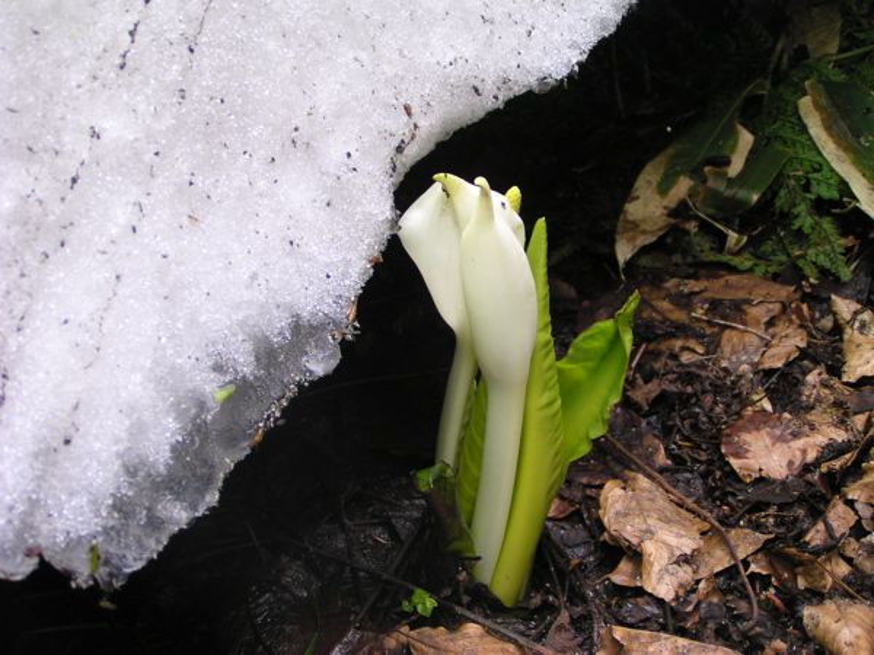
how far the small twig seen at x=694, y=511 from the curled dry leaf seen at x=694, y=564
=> 3.9 cm.
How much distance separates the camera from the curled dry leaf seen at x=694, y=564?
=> 74.3 cm.
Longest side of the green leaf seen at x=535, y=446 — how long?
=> 18.1 cm.
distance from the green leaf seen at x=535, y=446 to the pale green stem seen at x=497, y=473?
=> 2.3 cm.
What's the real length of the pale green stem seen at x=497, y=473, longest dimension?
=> 9.5 cm.
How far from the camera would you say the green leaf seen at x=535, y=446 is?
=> 67.4 cm.
